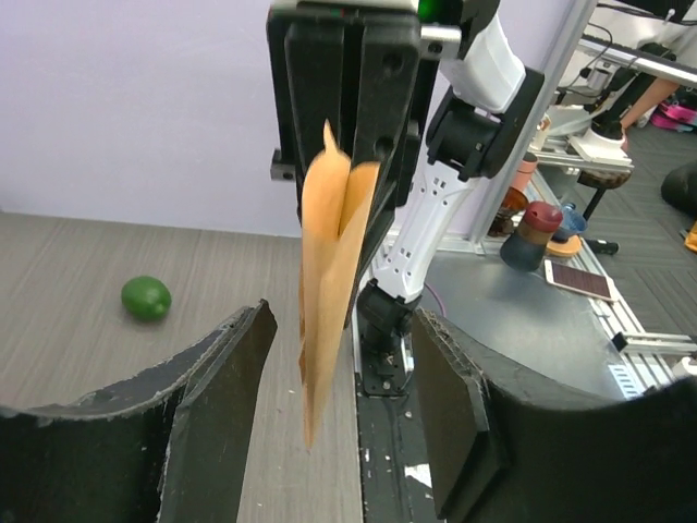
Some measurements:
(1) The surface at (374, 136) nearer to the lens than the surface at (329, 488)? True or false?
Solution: True.
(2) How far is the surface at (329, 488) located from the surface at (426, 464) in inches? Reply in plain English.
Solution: Somewhere around 5.5 in.
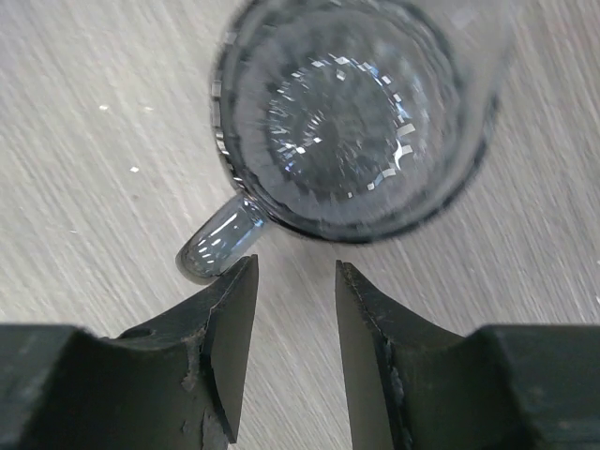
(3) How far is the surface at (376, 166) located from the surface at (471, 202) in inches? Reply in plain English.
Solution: Somewhere around 2.2 in.
